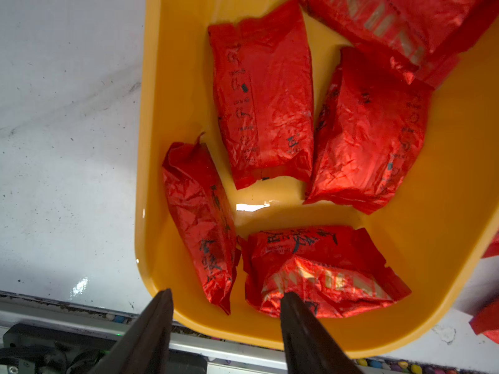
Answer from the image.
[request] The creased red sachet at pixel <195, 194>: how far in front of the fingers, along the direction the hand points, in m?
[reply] 0.028
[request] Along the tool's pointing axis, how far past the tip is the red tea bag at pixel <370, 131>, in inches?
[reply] 2.4
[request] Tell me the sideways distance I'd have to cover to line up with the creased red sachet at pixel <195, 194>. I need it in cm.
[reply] left: 1.6
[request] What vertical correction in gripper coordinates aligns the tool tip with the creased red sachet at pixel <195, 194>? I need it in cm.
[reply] up: 3.8
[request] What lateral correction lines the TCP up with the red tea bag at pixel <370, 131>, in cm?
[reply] right: 8.3
